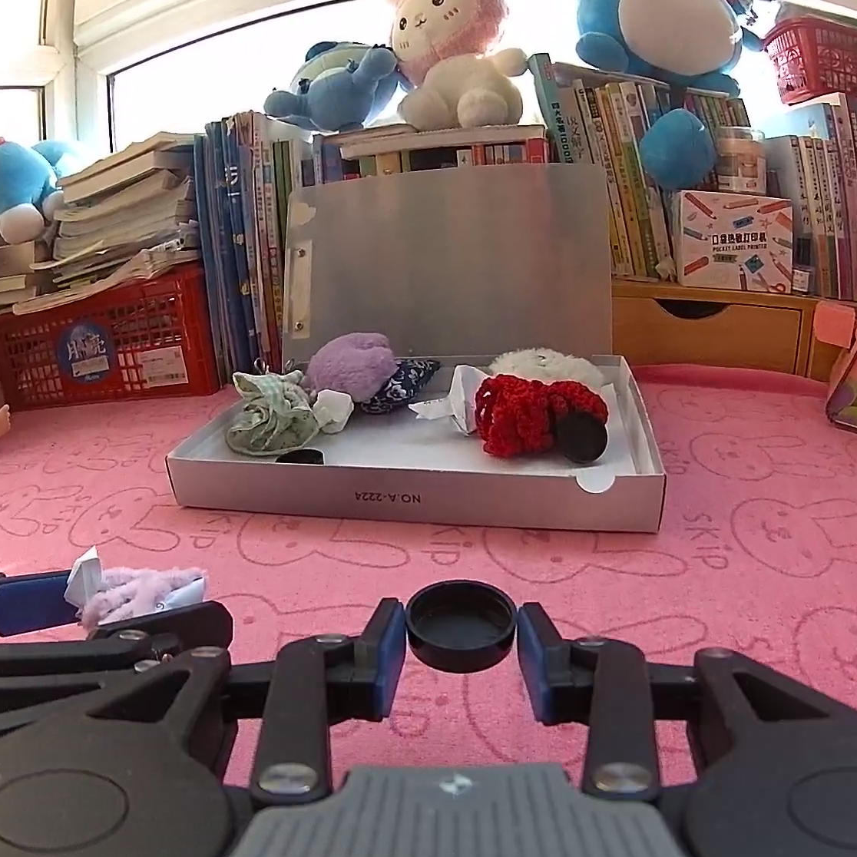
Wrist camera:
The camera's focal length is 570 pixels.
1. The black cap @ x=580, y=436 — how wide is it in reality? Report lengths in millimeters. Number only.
35
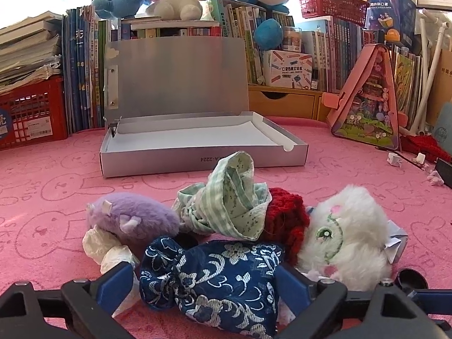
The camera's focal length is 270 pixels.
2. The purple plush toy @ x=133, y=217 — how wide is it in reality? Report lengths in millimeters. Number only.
36
